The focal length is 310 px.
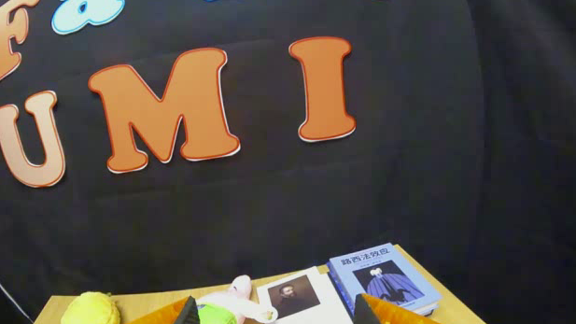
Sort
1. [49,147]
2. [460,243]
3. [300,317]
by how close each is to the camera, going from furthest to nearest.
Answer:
[460,243]
[49,147]
[300,317]

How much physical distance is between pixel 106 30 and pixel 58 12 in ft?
0.638

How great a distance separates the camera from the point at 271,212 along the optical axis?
791 mm

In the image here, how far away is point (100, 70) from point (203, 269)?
2.217ft

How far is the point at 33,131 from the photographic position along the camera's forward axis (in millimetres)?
616

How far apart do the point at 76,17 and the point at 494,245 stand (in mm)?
1464

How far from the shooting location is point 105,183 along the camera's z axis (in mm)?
691

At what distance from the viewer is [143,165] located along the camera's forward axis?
2.294 feet

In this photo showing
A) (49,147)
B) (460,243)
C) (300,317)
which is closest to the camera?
(300,317)

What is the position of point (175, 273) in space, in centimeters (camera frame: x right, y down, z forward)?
(-32.1, 36.5, 78.5)

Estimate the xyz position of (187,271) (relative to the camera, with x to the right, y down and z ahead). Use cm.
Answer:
(-28.7, 35.7, 79.0)

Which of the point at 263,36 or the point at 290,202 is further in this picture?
the point at 290,202

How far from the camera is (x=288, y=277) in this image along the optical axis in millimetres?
666

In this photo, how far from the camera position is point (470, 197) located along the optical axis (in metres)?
0.895

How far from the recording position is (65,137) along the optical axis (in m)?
0.642

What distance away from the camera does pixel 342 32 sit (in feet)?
2.319

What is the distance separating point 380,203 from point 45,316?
3.575 ft

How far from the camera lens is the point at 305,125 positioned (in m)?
0.749

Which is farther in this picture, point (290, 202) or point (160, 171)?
point (290, 202)

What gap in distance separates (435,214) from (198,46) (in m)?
0.876

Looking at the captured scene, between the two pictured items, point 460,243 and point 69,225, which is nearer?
point 69,225

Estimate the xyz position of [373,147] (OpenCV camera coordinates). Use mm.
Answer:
(230, -47, 797)

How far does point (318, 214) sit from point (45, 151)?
78.6 centimetres
